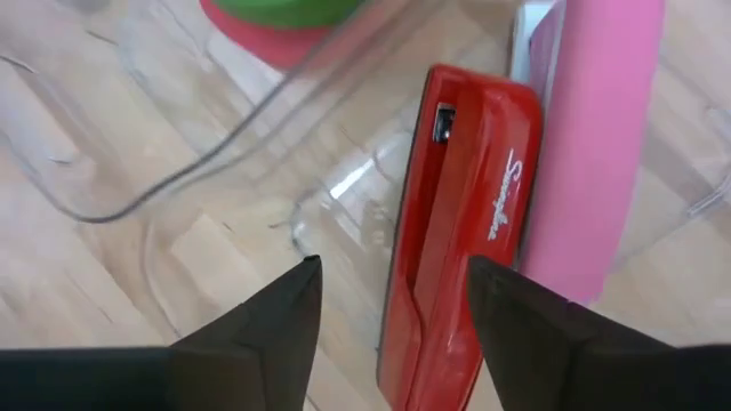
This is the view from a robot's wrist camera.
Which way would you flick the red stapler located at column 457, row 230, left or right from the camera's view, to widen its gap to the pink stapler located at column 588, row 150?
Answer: left
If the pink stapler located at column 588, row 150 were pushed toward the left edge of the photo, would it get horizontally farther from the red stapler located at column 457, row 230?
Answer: no
